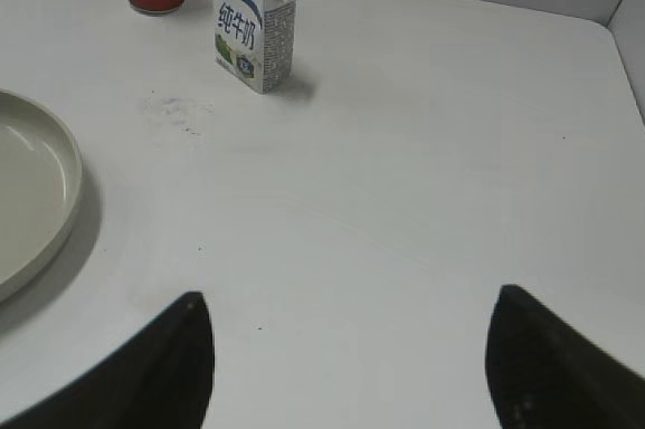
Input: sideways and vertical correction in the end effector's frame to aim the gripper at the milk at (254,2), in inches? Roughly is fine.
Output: 3 in to the left, 2 in up.
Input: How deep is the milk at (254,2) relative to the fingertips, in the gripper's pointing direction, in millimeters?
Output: About 368 mm.
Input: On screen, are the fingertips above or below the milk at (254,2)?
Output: Below.
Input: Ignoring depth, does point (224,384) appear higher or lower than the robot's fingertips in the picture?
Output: Lower.
